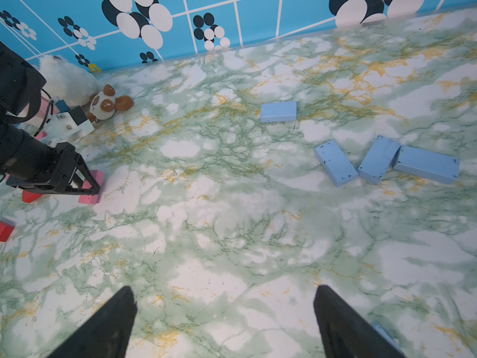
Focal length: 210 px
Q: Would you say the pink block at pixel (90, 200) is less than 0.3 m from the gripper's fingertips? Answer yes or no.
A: no
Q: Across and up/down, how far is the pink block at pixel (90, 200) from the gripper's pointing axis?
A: 0.245 m left, 0.115 m down
